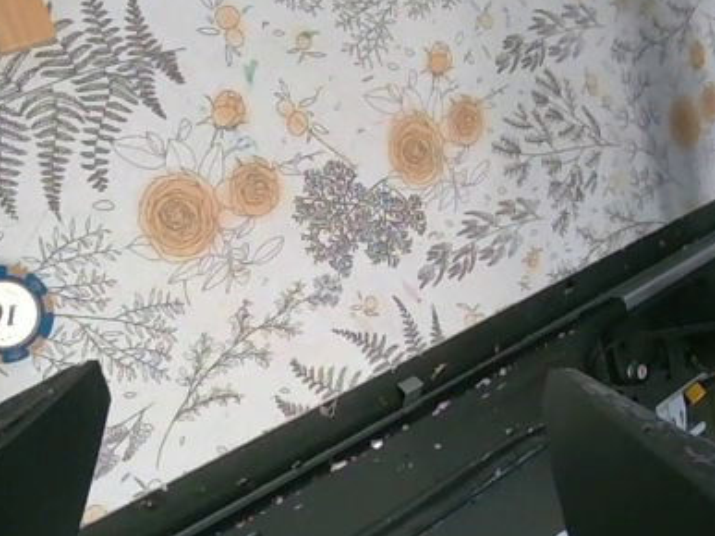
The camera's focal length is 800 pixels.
The spot at pixel <477, 222> lies at roughly forty-seven centimetres from the camera.
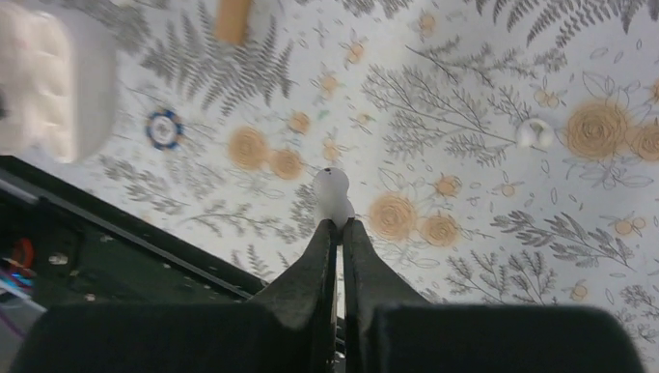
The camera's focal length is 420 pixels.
The spot at pixel <337, 108> lies at roughly thirty-six centimetres from the camera.
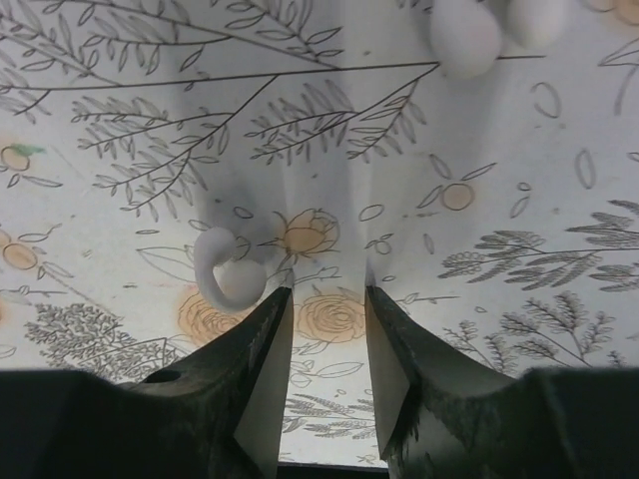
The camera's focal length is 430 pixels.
The spot at pixel <482, 92> lies at roughly eleven centimetres from the camera.
